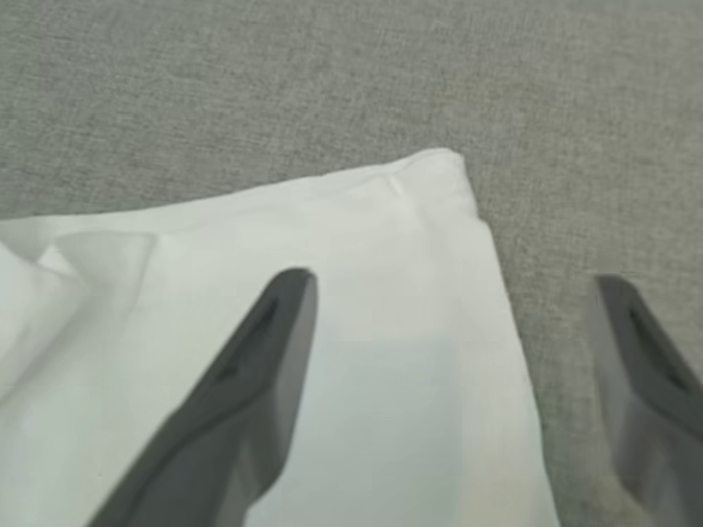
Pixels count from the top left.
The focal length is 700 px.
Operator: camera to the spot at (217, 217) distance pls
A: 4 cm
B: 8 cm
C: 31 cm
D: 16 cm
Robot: D
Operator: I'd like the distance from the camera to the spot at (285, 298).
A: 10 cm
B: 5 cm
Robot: A
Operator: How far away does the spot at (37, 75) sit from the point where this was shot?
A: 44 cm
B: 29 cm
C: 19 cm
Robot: C
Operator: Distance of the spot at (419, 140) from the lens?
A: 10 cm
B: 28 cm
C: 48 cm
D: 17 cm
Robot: D
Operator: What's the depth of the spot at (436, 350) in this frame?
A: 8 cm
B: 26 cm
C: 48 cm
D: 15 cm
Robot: D
